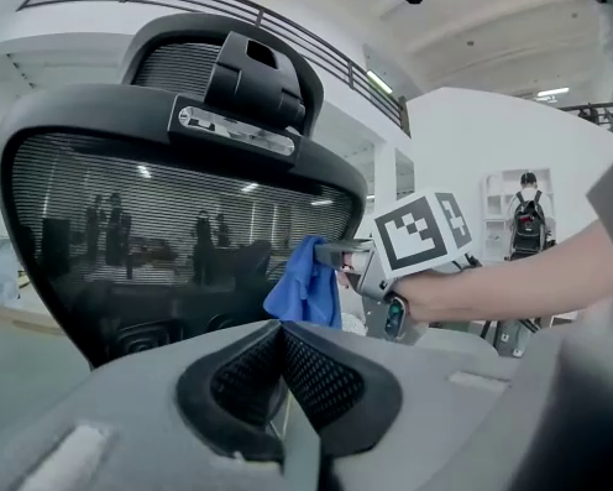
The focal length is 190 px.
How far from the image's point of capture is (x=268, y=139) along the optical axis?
132 mm

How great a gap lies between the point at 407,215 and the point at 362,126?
2576mm

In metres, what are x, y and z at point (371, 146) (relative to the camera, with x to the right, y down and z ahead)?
(1.194, -1.726, 3.040)

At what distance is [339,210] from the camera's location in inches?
12.43

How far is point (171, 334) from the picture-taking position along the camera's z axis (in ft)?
0.79

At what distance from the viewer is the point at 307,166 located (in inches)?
7.12

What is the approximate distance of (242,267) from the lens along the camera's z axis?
266 mm

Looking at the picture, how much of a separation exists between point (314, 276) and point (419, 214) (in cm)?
18.0

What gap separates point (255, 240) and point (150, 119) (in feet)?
0.63

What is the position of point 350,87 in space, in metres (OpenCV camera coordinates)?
(0.705, -2.225, 2.159)

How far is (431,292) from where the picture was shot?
0.19 m

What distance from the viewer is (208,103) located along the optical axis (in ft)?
0.31

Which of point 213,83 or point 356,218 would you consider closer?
point 213,83

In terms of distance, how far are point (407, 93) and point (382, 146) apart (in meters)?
2.21

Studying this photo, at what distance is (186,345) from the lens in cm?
7.2

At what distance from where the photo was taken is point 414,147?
3.00m

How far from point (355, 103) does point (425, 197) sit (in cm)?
259.4

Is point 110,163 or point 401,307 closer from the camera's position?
point 110,163

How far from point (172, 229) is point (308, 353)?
7.73 inches

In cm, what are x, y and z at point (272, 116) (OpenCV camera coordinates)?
(-2.3, -9.6, 12.0)

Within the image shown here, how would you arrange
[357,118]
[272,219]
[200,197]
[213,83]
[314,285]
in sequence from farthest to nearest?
[357,118] > [314,285] > [272,219] > [200,197] > [213,83]

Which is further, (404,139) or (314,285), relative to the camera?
(404,139)

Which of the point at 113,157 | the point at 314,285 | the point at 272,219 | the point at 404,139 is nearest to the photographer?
the point at 113,157
